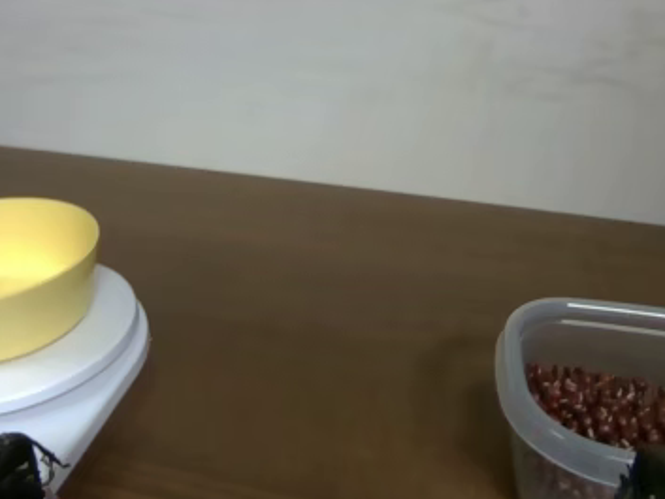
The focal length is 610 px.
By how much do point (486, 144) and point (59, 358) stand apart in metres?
0.43

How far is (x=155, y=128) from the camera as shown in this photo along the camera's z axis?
0.65 metres

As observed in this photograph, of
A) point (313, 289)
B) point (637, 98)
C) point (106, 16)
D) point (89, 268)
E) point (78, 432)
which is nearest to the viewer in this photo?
point (78, 432)

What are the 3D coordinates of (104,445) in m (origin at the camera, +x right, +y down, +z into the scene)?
(-0.119, 0.103, 0.321)

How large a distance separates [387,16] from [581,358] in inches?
14.21

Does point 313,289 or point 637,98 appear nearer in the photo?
point 313,289

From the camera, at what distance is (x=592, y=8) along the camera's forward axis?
1.700 feet

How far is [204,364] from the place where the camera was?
38.1 cm

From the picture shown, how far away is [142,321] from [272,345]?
0.08 meters

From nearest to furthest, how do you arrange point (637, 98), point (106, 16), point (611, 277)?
point (611, 277) < point (637, 98) < point (106, 16)

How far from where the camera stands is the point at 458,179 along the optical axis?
61.1cm

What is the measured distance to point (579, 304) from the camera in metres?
0.33

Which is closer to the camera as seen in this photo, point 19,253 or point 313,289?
point 19,253

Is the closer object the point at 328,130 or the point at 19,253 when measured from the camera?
the point at 19,253

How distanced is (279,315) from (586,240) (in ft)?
0.99

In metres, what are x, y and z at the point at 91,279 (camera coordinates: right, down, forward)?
(-0.133, 0.017, 0.339)

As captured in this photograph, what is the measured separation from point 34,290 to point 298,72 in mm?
370

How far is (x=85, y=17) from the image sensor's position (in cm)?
60.6

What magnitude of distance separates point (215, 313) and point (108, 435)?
4.81 inches

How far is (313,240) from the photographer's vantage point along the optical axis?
0.53 metres

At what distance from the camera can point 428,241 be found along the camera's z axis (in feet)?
1.77

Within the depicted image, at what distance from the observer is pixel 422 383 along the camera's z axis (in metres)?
0.38

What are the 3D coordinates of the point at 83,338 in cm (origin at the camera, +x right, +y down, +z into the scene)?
(-13.6, 4.8, 33.6)
